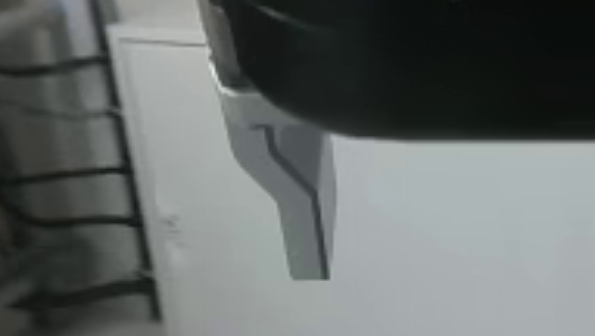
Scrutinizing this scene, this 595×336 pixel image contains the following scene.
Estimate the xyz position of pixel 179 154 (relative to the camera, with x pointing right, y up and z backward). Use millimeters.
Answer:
(-194, 22, -1618)

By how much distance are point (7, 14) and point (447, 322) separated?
97.6 centimetres

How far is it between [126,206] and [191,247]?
355 mm

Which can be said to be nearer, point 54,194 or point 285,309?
point 285,309

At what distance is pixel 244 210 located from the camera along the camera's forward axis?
159.5 centimetres

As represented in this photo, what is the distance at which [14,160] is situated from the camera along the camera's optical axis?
2.008m

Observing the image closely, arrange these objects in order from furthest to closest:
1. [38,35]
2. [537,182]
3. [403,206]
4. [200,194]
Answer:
[38,35], [200,194], [403,206], [537,182]

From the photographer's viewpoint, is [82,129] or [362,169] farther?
[82,129]

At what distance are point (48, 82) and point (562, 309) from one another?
1.096 meters

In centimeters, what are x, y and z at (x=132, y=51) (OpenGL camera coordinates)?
(-26.1, 18.6, -158.4)

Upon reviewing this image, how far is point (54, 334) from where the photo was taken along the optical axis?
208.7cm

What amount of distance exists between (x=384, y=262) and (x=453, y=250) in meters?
0.124

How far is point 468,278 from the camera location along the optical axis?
1.440 metres

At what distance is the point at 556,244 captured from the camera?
135.0 centimetres

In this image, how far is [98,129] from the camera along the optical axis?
1.946 metres

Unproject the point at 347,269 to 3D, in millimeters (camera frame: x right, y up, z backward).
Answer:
(80, -165, -1542)

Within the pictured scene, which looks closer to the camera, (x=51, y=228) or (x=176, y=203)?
(x=176, y=203)

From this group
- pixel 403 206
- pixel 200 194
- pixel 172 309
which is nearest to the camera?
pixel 403 206

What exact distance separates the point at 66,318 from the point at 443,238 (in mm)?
1039

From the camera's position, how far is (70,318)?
214.7 centimetres

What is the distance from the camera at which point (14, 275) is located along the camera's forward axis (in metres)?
1.993

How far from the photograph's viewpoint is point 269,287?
1634mm

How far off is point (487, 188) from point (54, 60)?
3.126 feet
